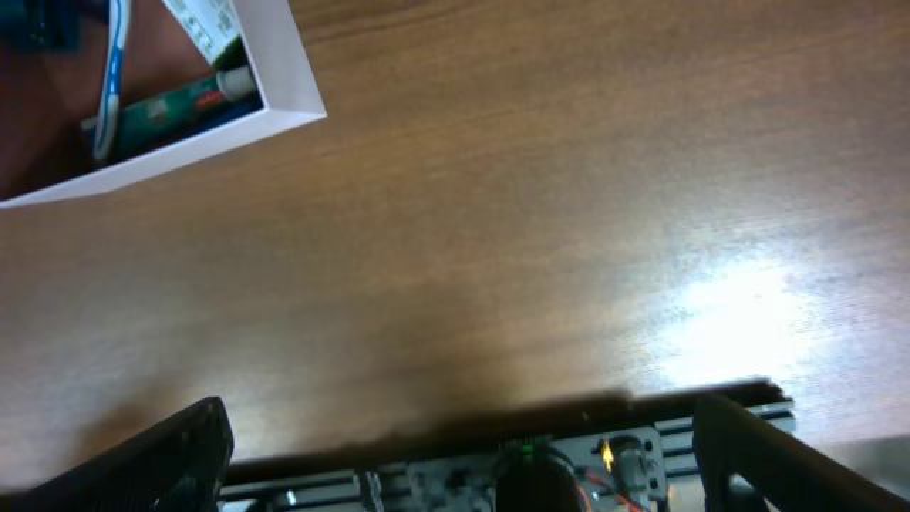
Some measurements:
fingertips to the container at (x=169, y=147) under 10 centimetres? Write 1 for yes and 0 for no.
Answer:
0
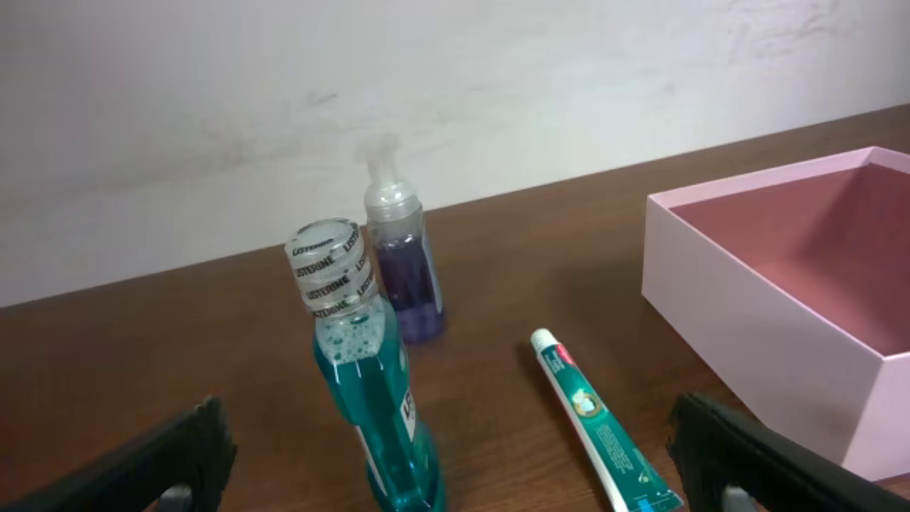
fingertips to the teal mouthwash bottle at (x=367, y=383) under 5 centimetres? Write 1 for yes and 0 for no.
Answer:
0
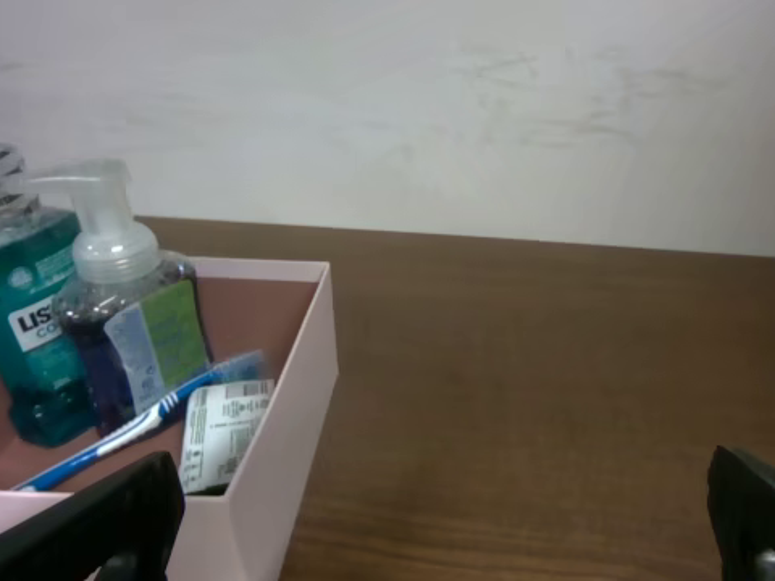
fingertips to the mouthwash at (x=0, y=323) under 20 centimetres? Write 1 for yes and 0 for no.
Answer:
0
